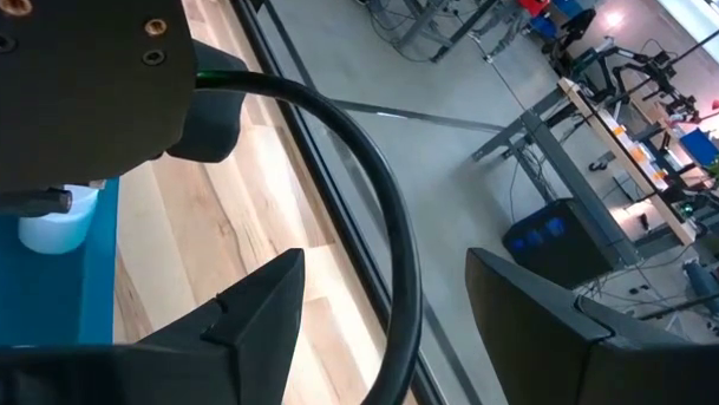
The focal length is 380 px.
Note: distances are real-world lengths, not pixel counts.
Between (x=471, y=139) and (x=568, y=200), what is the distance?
1135 mm

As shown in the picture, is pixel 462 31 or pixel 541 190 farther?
pixel 462 31

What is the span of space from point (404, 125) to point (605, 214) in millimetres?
1341

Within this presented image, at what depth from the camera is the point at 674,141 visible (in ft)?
9.21

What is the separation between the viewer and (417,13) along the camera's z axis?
3.48 m

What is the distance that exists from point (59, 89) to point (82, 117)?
0.01 m

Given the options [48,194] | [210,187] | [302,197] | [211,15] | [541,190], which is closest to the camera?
[48,194]

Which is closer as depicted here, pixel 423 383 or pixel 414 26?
pixel 423 383

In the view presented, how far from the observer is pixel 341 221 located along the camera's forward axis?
18.02 inches

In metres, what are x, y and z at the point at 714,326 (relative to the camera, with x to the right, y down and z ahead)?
(2.692, 0.939, 2.898)

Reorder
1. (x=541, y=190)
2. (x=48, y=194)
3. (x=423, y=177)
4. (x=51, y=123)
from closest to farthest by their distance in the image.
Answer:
(x=51, y=123) → (x=48, y=194) → (x=423, y=177) → (x=541, y=190)

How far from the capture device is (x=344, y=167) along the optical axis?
6.917ft

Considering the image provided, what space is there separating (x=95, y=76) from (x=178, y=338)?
0.07m

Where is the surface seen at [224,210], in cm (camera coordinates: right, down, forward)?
(-13.5, 0.8, 38.3)

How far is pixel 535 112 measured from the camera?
9.167 ft

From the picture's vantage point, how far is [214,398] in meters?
0.06

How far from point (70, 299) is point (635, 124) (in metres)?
3.53

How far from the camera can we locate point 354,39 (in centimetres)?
293.7

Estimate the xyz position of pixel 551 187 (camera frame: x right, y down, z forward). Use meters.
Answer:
(1.459, -0.116, 2.912)

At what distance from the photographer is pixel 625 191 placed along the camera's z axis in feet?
10.92

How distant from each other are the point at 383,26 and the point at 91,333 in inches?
142.45

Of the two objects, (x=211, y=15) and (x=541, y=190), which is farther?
(x=541, y=190)

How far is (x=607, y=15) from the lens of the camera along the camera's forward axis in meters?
4.27
